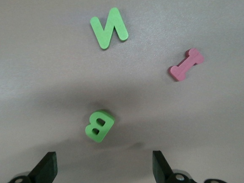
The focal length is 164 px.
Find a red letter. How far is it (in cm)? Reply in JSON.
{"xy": [185, 64], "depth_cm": 15.6}
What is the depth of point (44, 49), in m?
0.17
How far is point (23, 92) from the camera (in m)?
0.18
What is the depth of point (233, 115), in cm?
17.0
